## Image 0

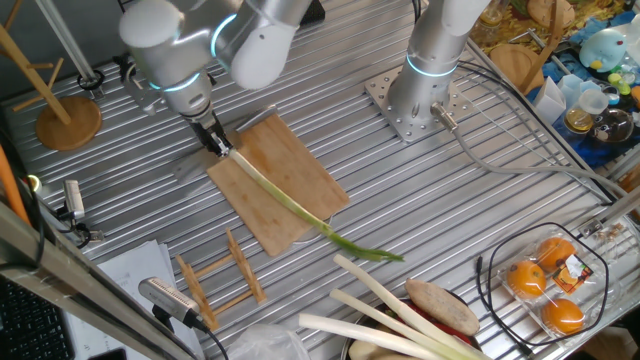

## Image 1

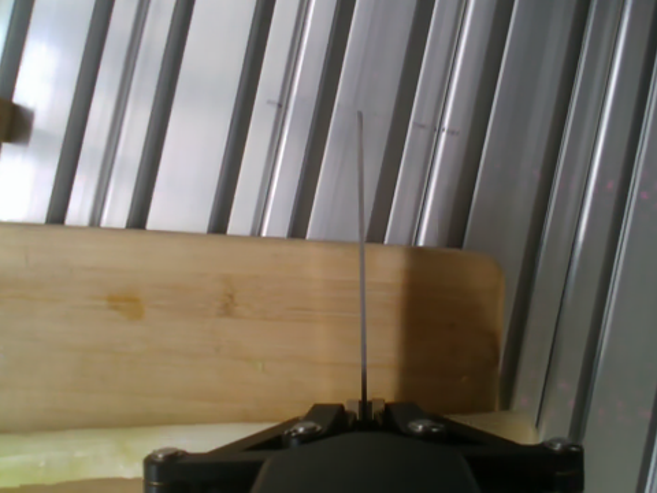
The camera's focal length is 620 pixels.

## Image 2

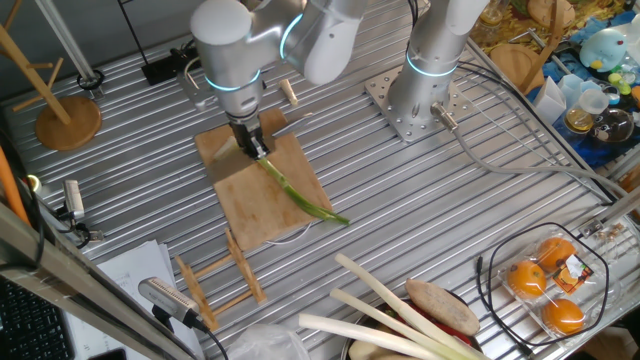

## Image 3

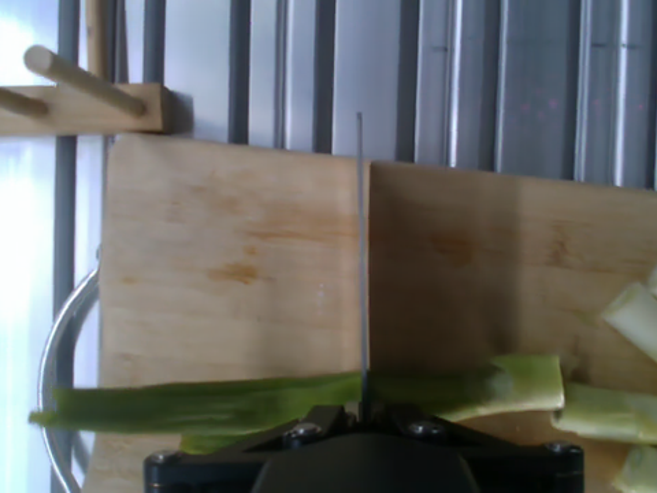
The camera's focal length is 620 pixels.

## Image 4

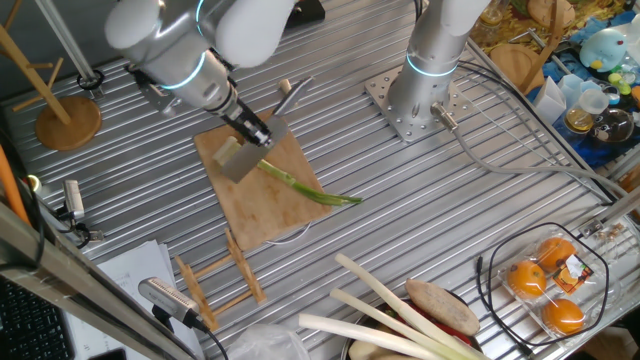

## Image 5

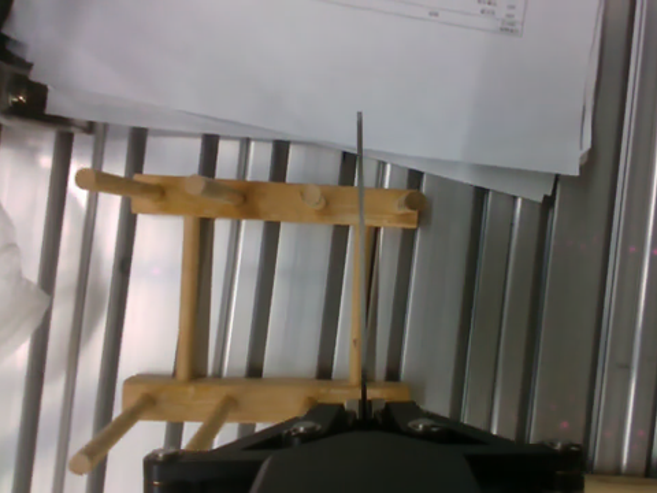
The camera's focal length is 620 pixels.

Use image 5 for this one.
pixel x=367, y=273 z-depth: 35.2 cm
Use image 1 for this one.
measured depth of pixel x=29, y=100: 32.2 cm
